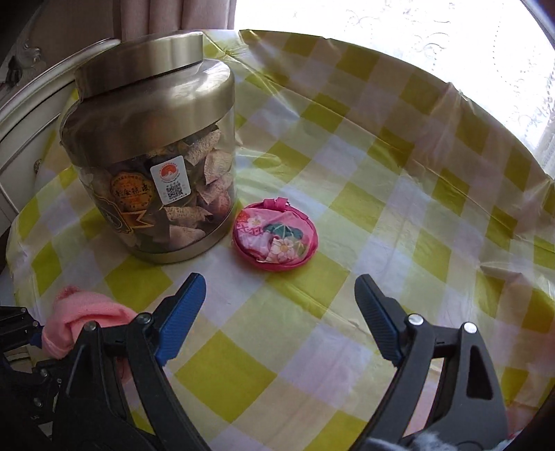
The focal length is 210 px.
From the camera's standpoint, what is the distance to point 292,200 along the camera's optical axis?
234 millimetres

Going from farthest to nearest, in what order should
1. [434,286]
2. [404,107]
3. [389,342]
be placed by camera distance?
1. [404,107]
2. [434,286]
3. [389,342]

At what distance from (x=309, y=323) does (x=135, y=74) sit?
0.658ft

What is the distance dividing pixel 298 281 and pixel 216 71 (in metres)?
0.168

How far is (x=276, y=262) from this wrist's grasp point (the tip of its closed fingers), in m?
0.034

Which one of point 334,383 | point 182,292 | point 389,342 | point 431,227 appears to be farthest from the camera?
point 431,227

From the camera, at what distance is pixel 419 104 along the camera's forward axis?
235 millimetres

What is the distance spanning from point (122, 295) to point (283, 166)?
0.234m

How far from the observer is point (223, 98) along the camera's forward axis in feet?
0.371

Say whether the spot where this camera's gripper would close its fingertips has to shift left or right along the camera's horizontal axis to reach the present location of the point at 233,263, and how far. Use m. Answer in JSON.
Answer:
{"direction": "left", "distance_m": 0.042}

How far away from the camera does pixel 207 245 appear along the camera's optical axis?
6.92 inches

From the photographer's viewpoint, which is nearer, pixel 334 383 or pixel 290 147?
pixel 334 383

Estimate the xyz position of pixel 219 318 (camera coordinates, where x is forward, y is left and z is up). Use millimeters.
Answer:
(146, 47, -79)

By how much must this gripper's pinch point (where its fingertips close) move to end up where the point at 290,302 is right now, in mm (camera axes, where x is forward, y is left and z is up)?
(32, -7, -33)

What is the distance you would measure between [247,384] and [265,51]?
0.471 m

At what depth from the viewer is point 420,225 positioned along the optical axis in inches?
8.85

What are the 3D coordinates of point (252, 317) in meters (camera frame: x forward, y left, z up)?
(0.150, 0.022, -0.078)

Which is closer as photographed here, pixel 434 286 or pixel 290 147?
pixel 434 286

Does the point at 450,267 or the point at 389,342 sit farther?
the point at 450,267

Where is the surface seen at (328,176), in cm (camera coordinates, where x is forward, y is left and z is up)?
(26.3, -6.0, 4.9)

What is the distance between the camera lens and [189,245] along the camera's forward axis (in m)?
0.160

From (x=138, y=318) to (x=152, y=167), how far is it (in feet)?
0.249

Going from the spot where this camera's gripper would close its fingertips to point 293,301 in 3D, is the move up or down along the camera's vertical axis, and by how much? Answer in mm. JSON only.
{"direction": "down", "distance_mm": 32}

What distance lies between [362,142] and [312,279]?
0.209 meters

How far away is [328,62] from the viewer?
0.279m

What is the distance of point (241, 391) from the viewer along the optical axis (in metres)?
0.111

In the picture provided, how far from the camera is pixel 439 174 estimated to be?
0.799 ft
